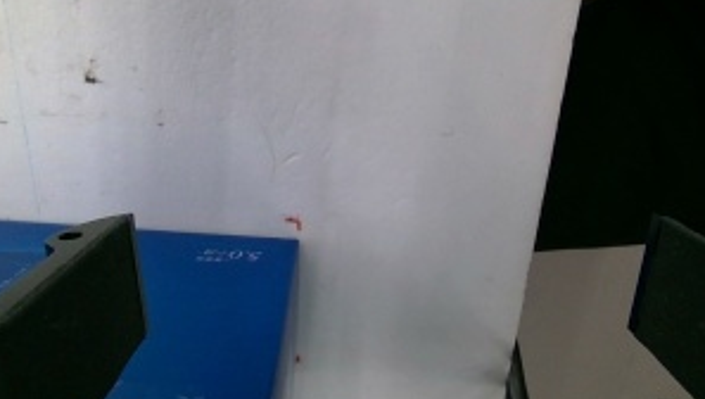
Camera-to-point (x=233, y=286) range? In metres, please.
=> Around 0.243 m.
Camera-wise, point (x=506, y=355) or point (x=221, y=340), which is closer?
=> Point (x=221, y=340) is closest.
Compare the depth of point (x=245, y=374) and point (x=530, y=81); which is closer to the camera?
=> Point (x=245, y=374) is nearer.
How far away does point (x=359, y=252) sit from the point where this was shot? In metres, please.
=> Its depth is about 0.305 m.
